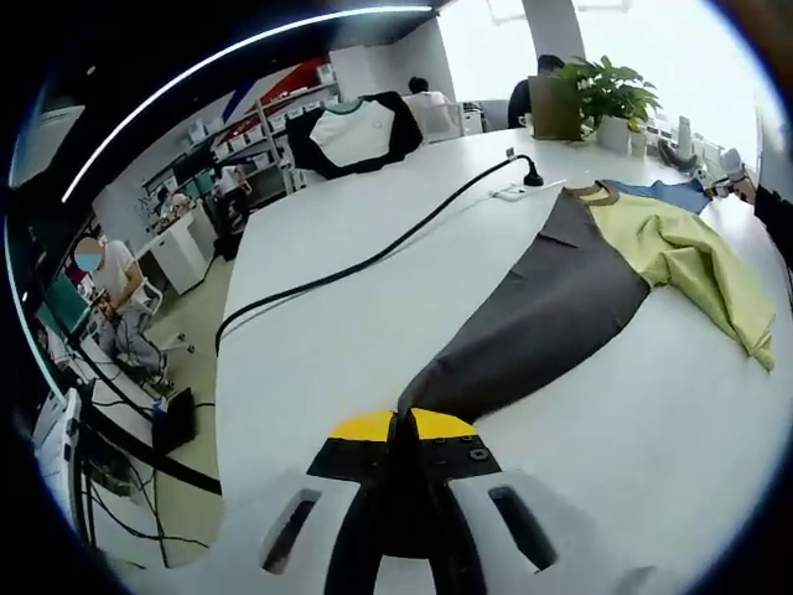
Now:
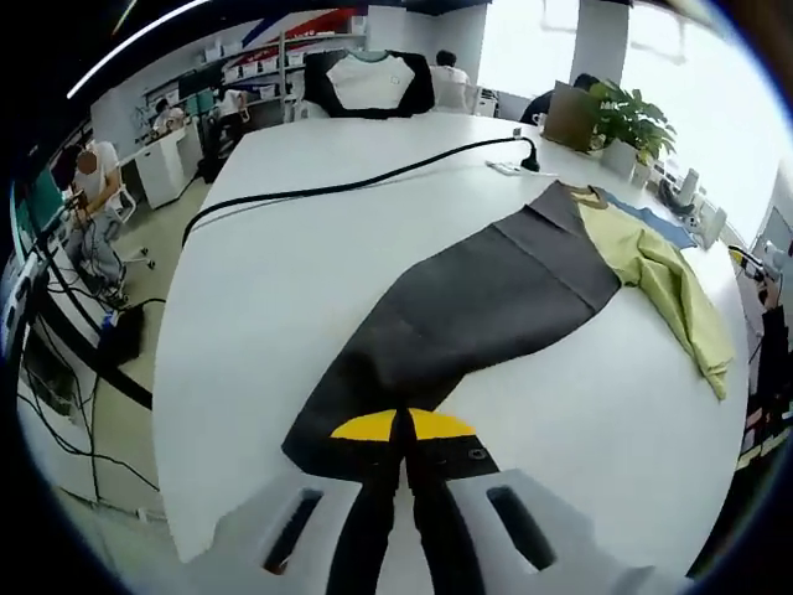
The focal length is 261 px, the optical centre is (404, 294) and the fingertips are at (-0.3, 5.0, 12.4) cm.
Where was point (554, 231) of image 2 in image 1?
[575, 251]
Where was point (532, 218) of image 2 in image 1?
[549, 246]
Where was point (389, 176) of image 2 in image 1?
[403, 240]
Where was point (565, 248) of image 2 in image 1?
[589, 270]
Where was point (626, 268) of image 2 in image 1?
[652, 269]
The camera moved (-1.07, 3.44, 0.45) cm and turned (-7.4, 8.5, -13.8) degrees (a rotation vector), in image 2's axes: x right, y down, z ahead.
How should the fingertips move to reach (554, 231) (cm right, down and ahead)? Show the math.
Match in image 1: (575, 251)
Lens distortion: too large to triangulate
Depth ≈ 24.8 cm
Right of the camera ≈ 16.5 cm
Down from the camera ≈ -7.0 cm
Offset = (right, down, depth) - fingertips = (16.5, -7.0, 24.8) - (-0.3, 5.0, 12.4) = (16.8, -12.0, 12.4) cm
Between the fingers? no
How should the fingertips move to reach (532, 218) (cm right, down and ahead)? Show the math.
Match in image 1: (549, 246)
Lens distortion: too large to triangulate
Depth ≈ 26.2 cm
Right of the camera ≈ 14.4 cm
Down from the camera ≈ -8.6 cm
Offset = (right, down, depth) - fingertips = (14.4, -8.6, 26.2) - (-0.3, 5.0, 12.4) = (14.7, -13.6, 13.8) cm
Between the fingers? no
